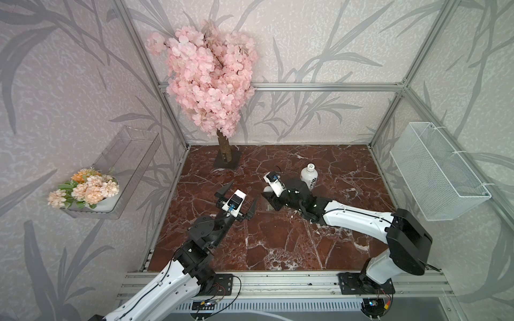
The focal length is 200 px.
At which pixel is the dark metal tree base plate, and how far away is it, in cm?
(219, 162), 113.6 cm
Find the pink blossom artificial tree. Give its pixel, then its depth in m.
(217, 93), 0.650 m
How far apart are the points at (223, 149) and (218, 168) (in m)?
0.129
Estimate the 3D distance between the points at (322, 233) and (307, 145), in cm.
55.2
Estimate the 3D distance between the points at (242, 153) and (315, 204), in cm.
66.5
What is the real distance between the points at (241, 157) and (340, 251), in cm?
70.2
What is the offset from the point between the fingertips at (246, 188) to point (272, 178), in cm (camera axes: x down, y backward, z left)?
-3.3, -0.9, -8.8
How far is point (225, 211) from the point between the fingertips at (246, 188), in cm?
11.1
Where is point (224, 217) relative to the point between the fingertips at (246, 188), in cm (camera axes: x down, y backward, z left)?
7.6, 8.4, 5.6
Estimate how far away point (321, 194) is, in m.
1.005
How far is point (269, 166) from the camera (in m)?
1.131
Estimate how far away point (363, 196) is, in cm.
100.4
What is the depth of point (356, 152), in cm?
119.7
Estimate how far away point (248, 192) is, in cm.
101.5
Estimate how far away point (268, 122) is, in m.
1.151
